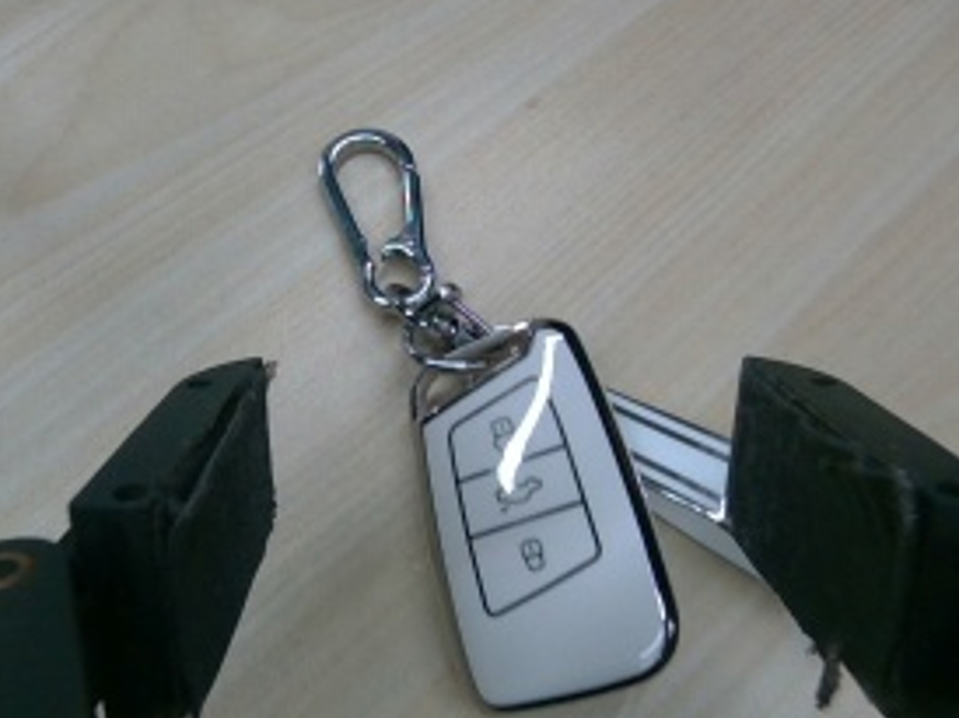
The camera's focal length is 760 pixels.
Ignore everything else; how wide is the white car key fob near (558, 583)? 3.6 centimeters
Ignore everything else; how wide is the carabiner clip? 1.8 centimeters
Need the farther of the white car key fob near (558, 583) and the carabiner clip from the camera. the carabiner clip
